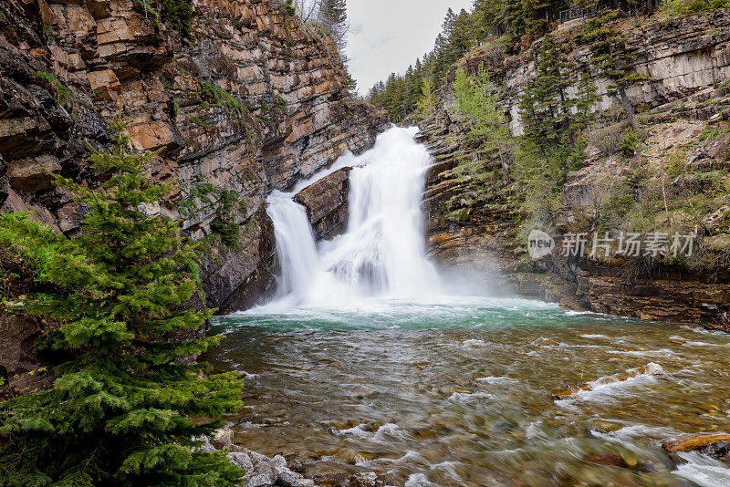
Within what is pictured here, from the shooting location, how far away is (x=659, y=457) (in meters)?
5.14

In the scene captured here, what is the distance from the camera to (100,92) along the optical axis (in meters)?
12.4

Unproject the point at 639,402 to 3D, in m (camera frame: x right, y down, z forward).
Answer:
(5.60, 3.25, 6.89)

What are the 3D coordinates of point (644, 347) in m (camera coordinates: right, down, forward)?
(8.68, 3.24, 10.47)

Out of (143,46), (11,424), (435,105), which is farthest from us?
(435,105)

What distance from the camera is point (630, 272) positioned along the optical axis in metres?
15.0

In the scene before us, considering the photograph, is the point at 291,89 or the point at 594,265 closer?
the point at 594,265

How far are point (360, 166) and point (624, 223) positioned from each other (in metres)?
21.9

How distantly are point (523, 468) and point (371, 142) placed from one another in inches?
1447

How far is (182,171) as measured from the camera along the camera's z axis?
57.3 ft

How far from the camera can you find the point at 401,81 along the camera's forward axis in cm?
6925

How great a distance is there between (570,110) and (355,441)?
30680 millimetres

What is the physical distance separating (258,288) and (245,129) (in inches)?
404

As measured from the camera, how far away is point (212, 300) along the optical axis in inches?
709

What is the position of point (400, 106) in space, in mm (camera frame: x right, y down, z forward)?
(6770, -26466, 65000)

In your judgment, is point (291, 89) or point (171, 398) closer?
point (171, 398)

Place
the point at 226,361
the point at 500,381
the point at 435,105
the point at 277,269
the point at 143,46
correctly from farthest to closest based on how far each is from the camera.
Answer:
the point at 435,105, the point at 277,269, the point at 143,46, the point at 226,361, the point at 500,381

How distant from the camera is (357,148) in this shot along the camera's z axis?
36375 millimetres

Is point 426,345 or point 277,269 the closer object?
point 426,345

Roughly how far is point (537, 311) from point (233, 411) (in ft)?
58.2

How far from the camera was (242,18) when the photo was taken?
989 inches

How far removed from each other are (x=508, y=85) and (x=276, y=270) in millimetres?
28000

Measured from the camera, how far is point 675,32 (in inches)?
927
